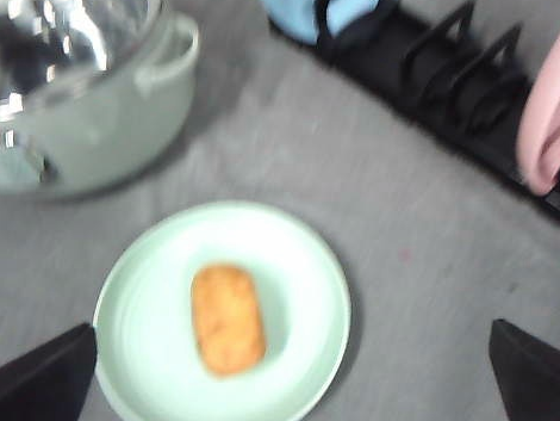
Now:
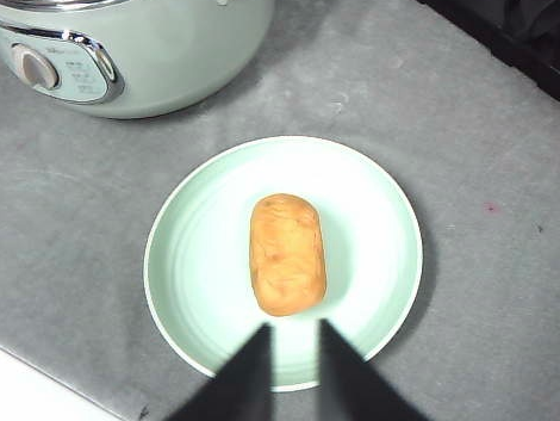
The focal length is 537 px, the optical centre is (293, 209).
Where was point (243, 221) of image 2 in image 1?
[184, 288]
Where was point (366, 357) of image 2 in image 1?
[307, 407]
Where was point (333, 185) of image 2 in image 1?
[264, 247]
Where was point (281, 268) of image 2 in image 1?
[223, 335]
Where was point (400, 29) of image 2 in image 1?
[313, 94]
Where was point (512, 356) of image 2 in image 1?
[433, 388]
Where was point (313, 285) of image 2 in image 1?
[254, 346]
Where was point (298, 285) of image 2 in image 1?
[240, 348]
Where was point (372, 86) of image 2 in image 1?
[292, 149]
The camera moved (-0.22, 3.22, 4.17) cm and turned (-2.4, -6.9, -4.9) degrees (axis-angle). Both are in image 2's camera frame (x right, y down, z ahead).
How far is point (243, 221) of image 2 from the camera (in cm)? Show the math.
In image 1: (184, 288)
Lens distortion: small
Corrected for the turn = (184, 288) rotated by (2.4, 6.9, 4.9) degrees = (245, 257)
Parallax in y = 257 − 221 = 36 px
Pixels from centre = 257 − 209 = 48 px
Depth = (focal length × move down − pixels from centre × move ahead) / parallax = (537 × 3.22 − 48 × 4.17) / 36 = (1729.14 − 200.16) / 36 = 1528.98 / 36 = 42.5 cm
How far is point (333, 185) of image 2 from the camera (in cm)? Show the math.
In image 1: (264, 247)
Lens distortion: small
Corrected for the turn = (264, 247) rotated by (2.4, 6.9, 4.9) degrees = (326, 225)
Parallax in y = 225 − 185 = 40 px
Pixels from centre = 225 − 209 = 16 px
Depth = (focal length × move down − pixels from centre × move ahead) / parallax = (537 × 3.22 − 16 × 4.17) / 40 = (1729.14 − 66.72) / 40 = 1662.42 / 40 = 41.6 cm
